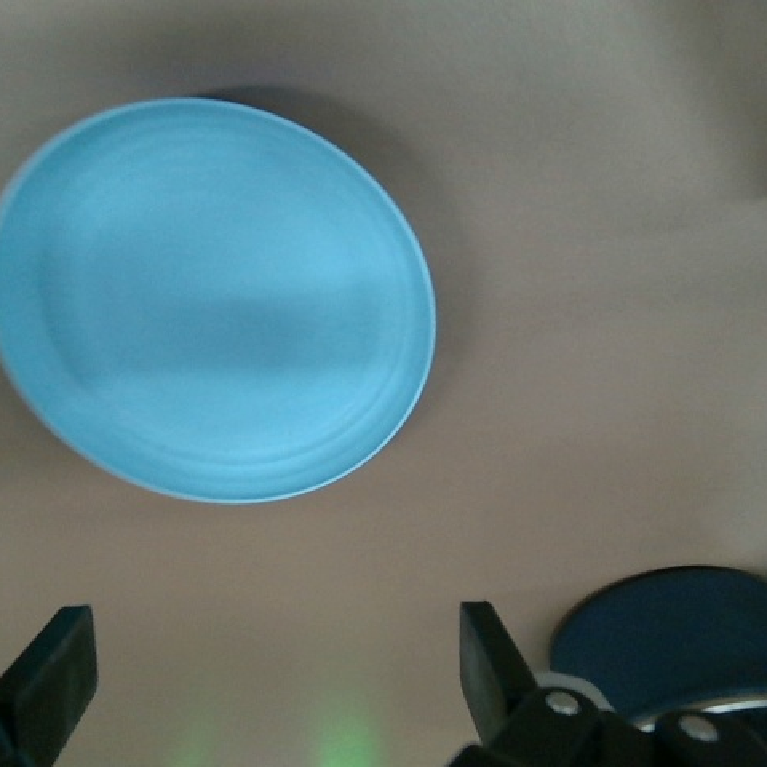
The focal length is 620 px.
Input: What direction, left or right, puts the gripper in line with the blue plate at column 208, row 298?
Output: Left, judging by the image.
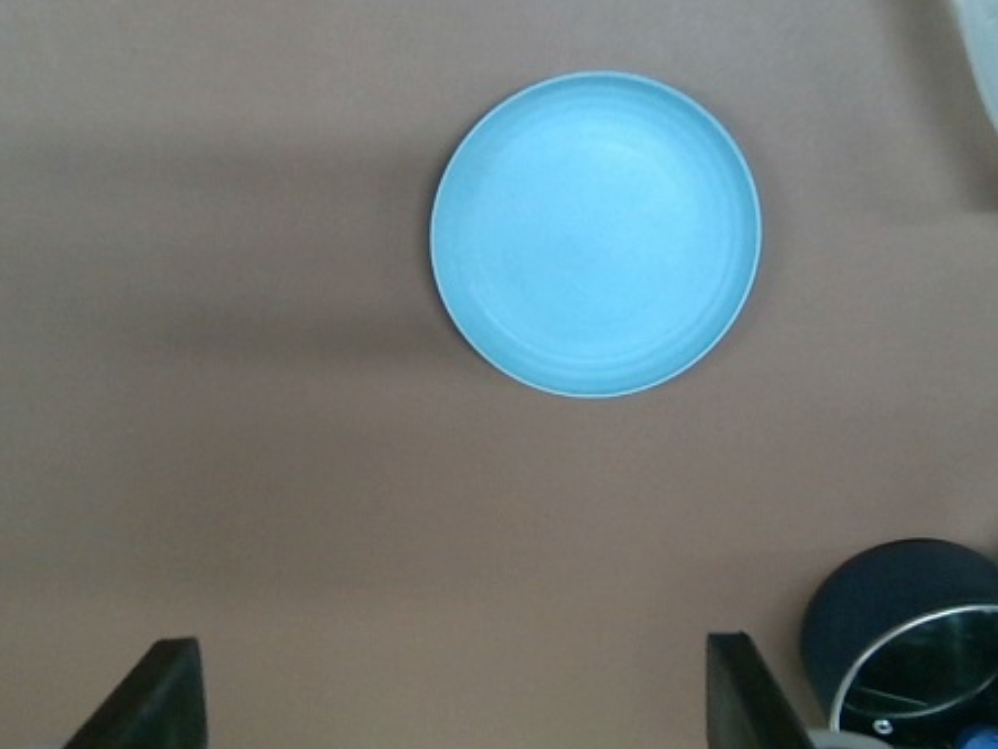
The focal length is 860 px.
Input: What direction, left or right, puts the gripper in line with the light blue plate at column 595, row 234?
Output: Right, judging by the image.
